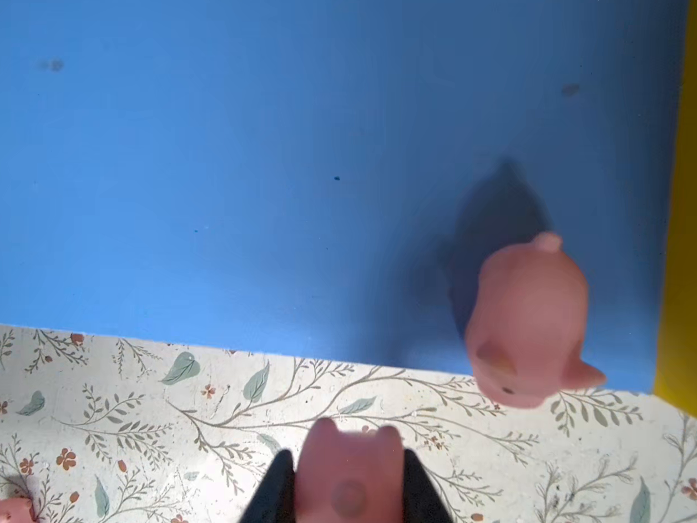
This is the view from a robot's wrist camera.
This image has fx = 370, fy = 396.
Q: Tell me how far into the scene the floral mat at (122, 451) sits, measured from the camera. No need to be exact.
A: It's roughly 30 centimetres from the lens.
Q: What is the Euclidean distance between the floral mat at (122, 451) and the point at (389, 75)? No need to be exact.
A: It comes to 33 centimetres.
Q: What is the Euclidean distance between the point at (379, 362) and the pink pig at (348, 502)? No need to be exact.
A: Approximately 6 centimetres.
Q: Is the pink pig at (348, 502) nearer to the point the photo was taken from than the point at (93, 361)?
A: Yes
